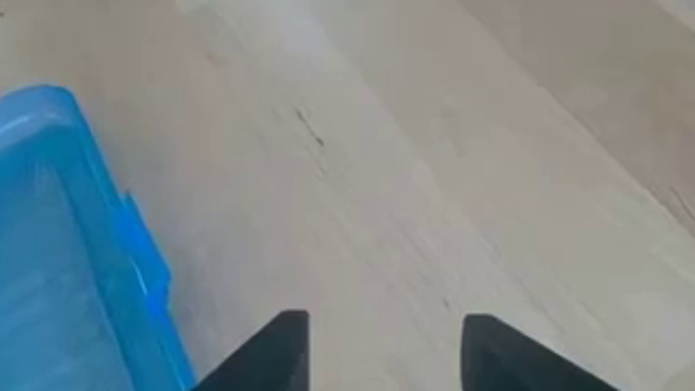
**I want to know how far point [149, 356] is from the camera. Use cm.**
About 24.0 centimeters from the camera.

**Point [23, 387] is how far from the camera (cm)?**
Point [23, 387] sits about 25.0 centimeters away.

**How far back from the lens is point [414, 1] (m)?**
It's 0.292 meters away.

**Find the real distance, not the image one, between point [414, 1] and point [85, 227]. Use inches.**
They're about 6.3 inches apart.

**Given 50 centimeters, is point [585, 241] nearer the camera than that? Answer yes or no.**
yes

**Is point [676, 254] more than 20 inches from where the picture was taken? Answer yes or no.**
no

